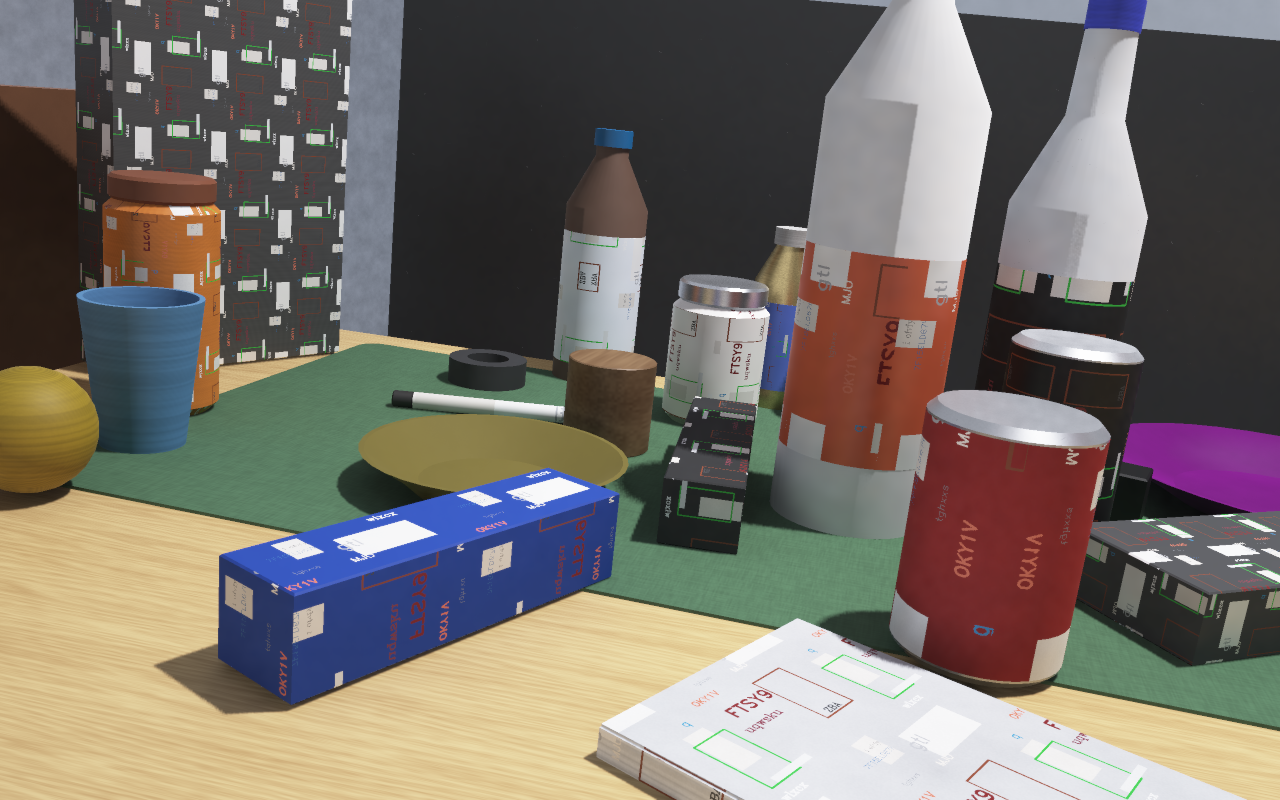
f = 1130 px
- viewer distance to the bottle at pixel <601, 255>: 0.875m
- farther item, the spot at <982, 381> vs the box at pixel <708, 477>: the spot at <982, 381>
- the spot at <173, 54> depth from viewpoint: 0.760m
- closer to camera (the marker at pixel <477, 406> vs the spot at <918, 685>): the spot at <918, 685>
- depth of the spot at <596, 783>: 0.372m
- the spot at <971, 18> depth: 1.163m
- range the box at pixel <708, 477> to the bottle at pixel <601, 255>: 0.339m
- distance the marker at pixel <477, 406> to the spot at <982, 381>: 0.333m
